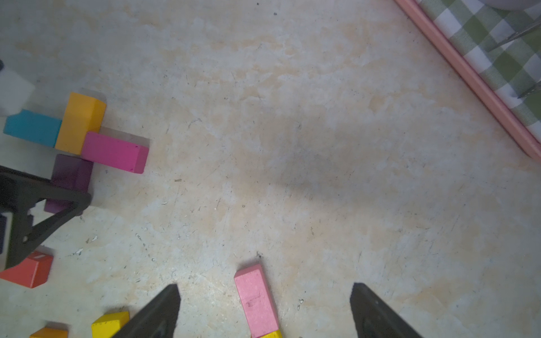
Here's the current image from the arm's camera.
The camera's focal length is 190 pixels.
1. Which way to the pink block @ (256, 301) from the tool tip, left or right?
left
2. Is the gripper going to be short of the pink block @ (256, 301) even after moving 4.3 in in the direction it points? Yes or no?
no
